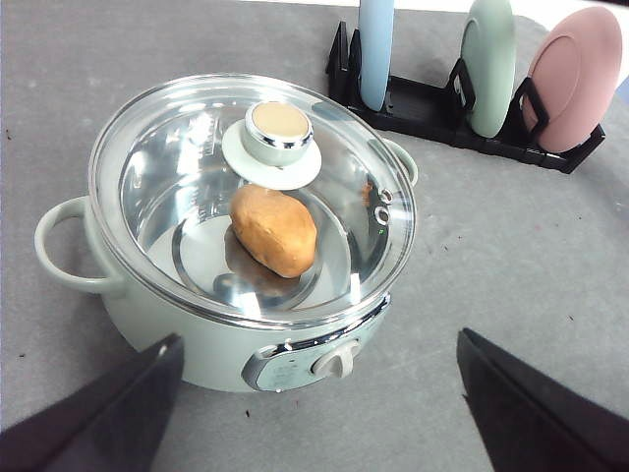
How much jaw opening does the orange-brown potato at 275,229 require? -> Approximately 8.6 cm
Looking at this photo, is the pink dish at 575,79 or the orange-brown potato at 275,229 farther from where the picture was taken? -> The pink dish
